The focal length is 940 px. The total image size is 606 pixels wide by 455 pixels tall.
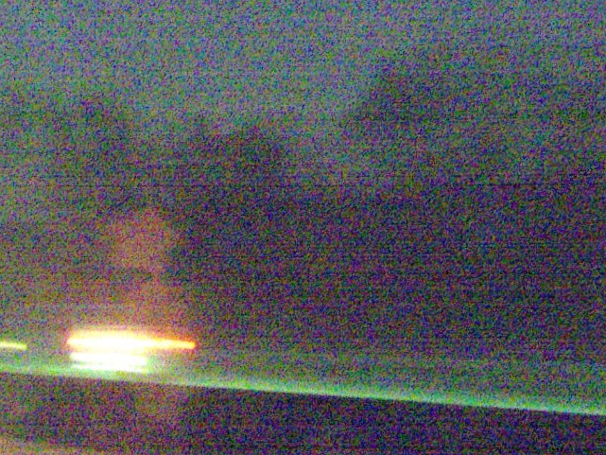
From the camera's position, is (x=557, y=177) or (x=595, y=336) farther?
(x=557, y=177)

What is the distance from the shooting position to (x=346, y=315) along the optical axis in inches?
1565

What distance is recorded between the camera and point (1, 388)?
7034 mm

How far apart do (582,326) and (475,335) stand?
410 centimetres

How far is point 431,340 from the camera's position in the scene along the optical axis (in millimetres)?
32398

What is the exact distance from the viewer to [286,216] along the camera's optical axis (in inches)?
1800

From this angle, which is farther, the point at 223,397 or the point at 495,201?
the point at 495,201

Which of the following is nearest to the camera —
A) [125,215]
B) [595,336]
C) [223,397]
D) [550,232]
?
[223,397]

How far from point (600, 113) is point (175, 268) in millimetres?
24056

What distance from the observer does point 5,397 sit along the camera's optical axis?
23.1ft

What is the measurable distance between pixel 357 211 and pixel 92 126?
890 inches

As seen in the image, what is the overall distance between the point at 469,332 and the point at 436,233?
678cm

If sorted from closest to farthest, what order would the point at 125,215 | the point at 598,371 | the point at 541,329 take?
the point at 598,371 < the point at 541,329 < the point at 125,215

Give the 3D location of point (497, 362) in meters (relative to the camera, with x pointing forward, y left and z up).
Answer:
(26.71, -5.36, -3.68)

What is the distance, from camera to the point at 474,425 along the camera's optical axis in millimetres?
4809

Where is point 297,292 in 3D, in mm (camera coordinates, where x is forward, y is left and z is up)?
(41205, 289, -2765)

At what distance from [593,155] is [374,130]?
12.5 m

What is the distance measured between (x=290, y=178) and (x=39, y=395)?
37902 mm

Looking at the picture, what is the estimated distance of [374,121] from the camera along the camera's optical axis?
43.2 m

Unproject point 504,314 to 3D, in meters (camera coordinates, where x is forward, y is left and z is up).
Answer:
(34.17, -7.03, -3.03)

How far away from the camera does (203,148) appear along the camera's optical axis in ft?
170

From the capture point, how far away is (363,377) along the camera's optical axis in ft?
17.2

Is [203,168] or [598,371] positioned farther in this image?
[203,168]
